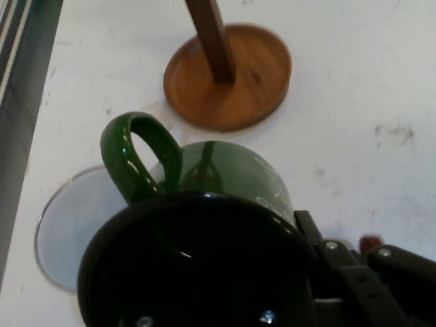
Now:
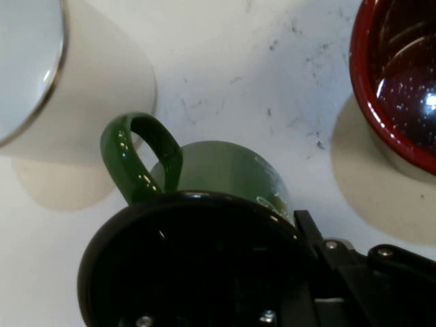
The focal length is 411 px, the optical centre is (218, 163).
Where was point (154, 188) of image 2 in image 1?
on the gripper
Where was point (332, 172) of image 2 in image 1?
out of view
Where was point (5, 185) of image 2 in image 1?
[55, 302]
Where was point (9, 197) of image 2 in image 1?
[54, 313]
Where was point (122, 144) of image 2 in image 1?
moved
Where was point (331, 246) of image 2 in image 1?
on the gripper
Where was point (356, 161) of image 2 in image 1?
out of view
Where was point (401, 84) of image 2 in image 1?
out of view
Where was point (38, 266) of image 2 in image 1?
out of view
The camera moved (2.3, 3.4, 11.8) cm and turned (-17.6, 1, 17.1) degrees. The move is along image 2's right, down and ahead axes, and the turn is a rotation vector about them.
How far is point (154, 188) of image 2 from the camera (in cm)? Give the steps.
Same point in image 1: it moves with the camera, so can't triangulate
Estimated depth ≈ 13.3 cm
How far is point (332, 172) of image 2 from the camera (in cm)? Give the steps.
Same point in image 1: out of view, so can't triangulate
Estimated depth ≈ 23.5 cm
